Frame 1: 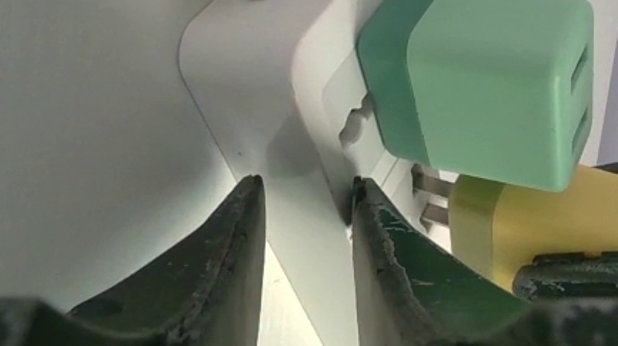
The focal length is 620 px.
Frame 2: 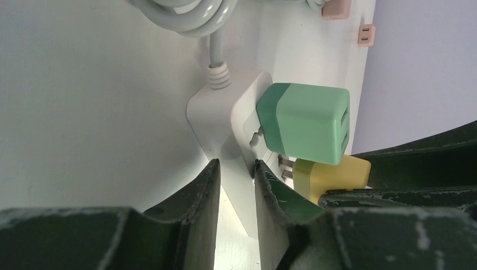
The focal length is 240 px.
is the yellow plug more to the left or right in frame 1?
right
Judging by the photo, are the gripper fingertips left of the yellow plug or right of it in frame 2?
left
